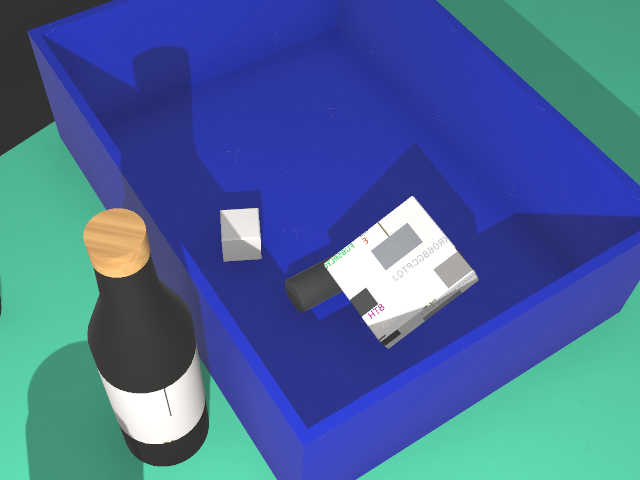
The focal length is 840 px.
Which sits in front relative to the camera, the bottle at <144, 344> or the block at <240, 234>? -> the bottle
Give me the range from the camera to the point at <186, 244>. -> 686 mm
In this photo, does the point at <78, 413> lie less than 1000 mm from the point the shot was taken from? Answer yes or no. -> yes
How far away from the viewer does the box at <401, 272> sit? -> 599 mm
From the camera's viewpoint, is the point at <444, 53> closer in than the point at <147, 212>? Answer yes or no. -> no
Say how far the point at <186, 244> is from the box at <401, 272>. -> 188 mm
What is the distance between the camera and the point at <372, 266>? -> 607 mm
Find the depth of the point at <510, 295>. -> 669 mm
